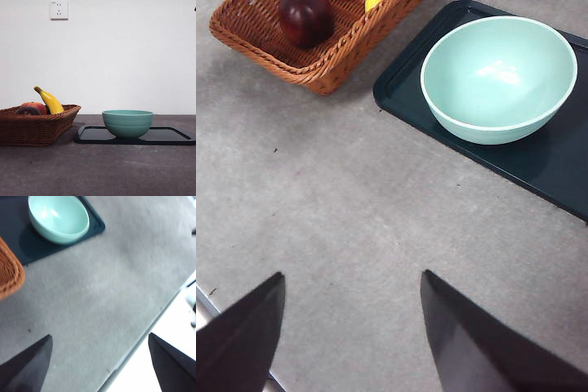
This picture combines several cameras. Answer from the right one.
Up or down in the image to point at the dark maroon plum at <304, 21>? Use a full sentence.
To be aimed dead at the dark maroon plum at <304, 21>, I should move in my camera view up.

Is the gripper going to be short of the dark maroon plum at <304, 21> even after moving 0.5 m in the direction it points? (yes/no)
no

Where is the teal bowl at <498, 78> vertically relative to where my hand is pointing, in the wrist camera image? Use a full sentence.
Viewed through the wrist-mounted camera, the teal bowl at <498, 78> is displaced vertically from the gripper's boresight by 0.048 m up.

